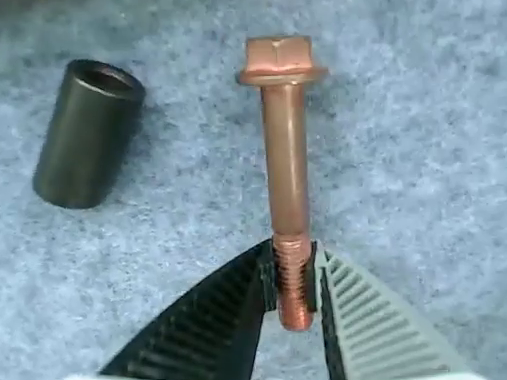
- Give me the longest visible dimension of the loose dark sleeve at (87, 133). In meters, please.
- 0.037 meters.
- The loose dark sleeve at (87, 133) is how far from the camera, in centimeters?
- 10.4 centimeters.
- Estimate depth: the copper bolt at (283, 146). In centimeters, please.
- 10.3 centimeters.
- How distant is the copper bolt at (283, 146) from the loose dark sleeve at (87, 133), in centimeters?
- 4.5 centimeters.
